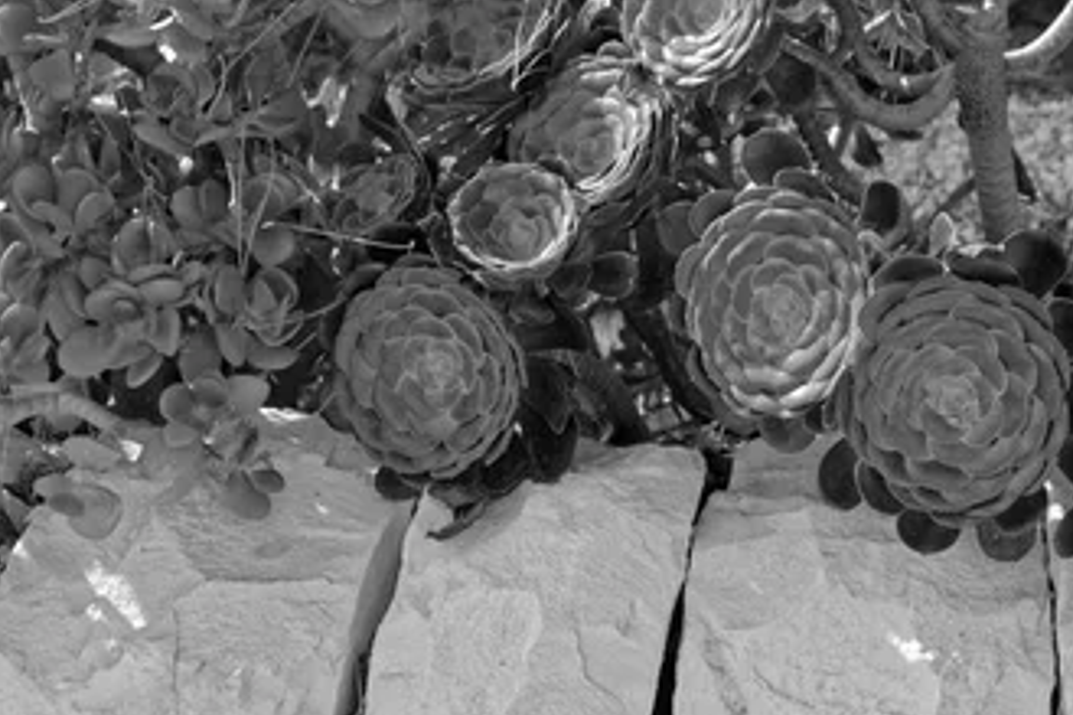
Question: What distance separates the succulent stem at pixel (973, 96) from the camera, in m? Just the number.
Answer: 1.99

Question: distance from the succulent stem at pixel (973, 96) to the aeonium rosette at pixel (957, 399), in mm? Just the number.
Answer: 290

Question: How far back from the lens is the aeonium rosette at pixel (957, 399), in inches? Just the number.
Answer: 69

